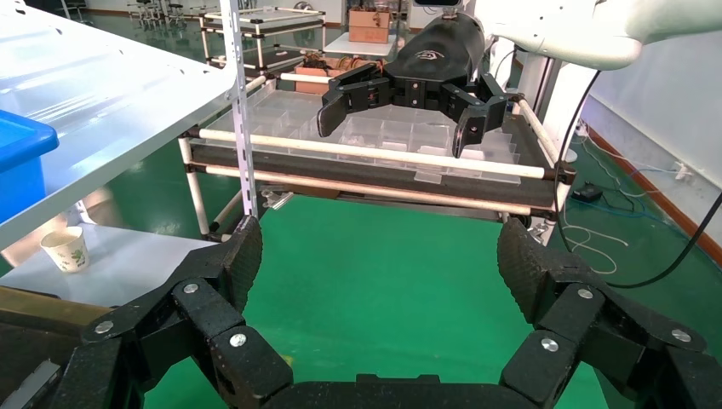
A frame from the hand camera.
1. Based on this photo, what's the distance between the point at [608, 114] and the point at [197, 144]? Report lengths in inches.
125.2
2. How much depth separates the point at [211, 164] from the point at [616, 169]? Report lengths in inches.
66.3
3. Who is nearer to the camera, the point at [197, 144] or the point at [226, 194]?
point at [197, 144]
